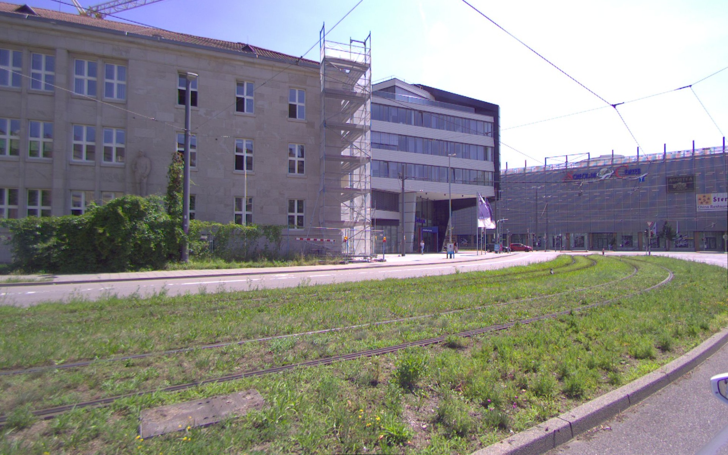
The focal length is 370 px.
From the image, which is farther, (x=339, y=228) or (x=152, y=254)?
(x=339, y=228)

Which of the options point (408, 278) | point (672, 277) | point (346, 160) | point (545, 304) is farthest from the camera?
point (346, 160)

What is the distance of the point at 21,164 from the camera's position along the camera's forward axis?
19.4 meters

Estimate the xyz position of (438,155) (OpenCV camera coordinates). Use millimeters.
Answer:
(10246, -10275, 53415)

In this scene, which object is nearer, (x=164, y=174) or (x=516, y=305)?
(x=516, y=305)

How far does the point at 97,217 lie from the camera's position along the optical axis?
51.0 feet

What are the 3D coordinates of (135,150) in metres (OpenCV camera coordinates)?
(-13.04, -4.33, 21.02)

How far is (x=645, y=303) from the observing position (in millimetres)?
7863

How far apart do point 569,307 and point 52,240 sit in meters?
18.5

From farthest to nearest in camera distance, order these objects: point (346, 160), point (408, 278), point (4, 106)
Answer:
point (346, 160) → point (4, 106) → point (408, 278)

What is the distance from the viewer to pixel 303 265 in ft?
61.2

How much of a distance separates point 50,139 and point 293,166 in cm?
1290

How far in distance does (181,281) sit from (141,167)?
11245mm

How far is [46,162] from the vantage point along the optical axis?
1981cm

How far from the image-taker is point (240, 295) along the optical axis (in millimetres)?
9357

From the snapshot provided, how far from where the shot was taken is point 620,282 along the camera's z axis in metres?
12.8

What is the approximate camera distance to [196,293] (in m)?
9.17

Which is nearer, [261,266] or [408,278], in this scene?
[408,278]

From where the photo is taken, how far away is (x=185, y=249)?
1749cm

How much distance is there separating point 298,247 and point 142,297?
15299 mm

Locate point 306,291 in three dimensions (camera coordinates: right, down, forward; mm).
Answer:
(-1587, 1547, 9795)

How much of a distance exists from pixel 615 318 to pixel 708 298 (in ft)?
16.0

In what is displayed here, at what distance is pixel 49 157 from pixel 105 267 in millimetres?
8913
